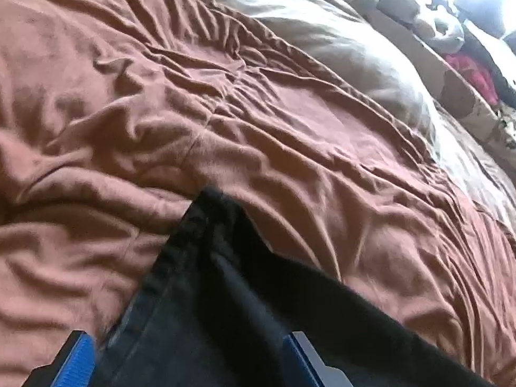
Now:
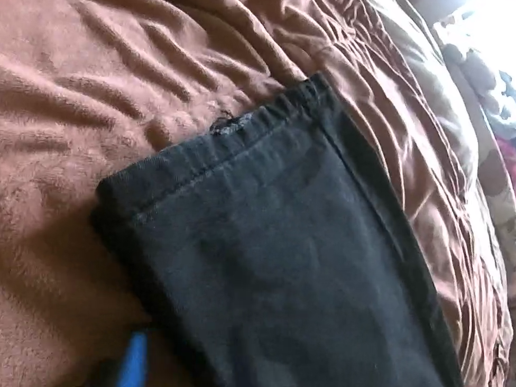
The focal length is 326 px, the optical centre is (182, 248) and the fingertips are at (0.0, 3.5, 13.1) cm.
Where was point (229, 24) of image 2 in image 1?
[79, 205]
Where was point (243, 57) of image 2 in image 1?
[104, 233]
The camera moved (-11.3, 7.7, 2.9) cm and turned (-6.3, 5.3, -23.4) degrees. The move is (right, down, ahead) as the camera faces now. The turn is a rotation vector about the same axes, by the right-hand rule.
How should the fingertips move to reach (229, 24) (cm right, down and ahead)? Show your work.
Match in image 1: (79, 205)
Lens distortion: too large to triangulate
Estimated depth ≈ 20.4 cm
Right of the camera ≈ 3.6 cm
Down from the camera ≈ -17.1 cm
From the fingertips = (right, down, depth) − fingertips = (3.6, -17.1, 20.4) − (0.0, 3.5, 13.1) = (3.6, -20.6, 7.3) cm
Between the fingers? no
